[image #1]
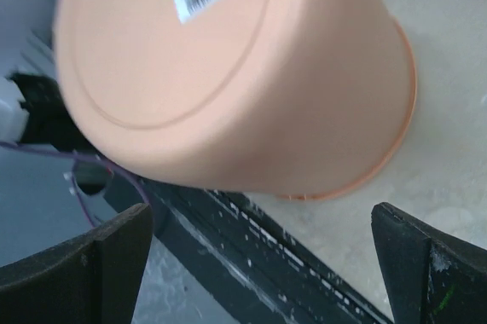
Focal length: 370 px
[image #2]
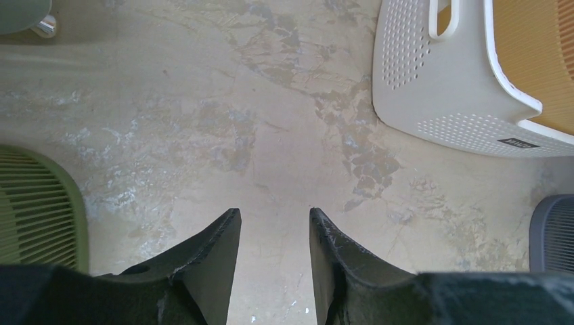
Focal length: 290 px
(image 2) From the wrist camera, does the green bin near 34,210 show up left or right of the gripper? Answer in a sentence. With respect to the fingers, the green bin near 34,210 is located on the left.
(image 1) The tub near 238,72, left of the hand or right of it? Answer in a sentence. With the gripper as reference, the tub near 238,72 sits to the left.
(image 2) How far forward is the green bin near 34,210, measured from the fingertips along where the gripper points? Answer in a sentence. The approach depth from the fingertips to the green bin near 34,210 is about 0.046 m.
